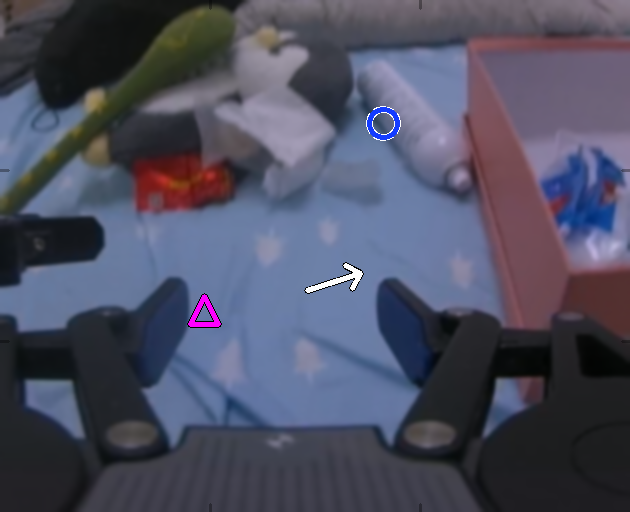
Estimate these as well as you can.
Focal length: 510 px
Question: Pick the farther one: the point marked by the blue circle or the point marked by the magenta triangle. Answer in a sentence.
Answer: The point marked by the blue circle, it's more distant.

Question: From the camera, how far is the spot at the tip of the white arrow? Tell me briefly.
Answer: 41.3 centimeters.

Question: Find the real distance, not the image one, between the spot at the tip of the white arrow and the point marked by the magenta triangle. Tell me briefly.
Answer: About 12.8 centimeters, straight-line.

